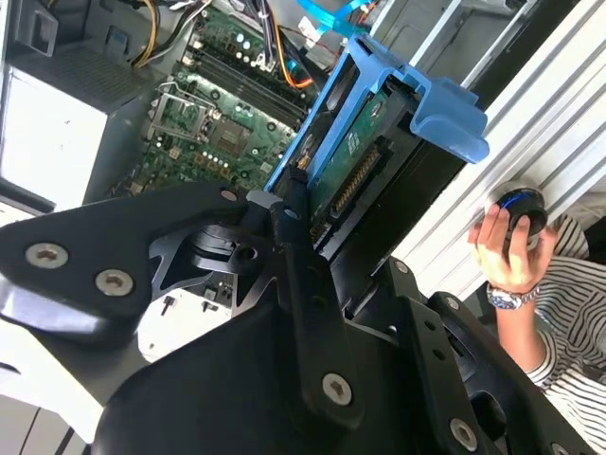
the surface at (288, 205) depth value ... 12 centimetres
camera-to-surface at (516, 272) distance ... 49 centimetres
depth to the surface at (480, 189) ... 51 centimetres
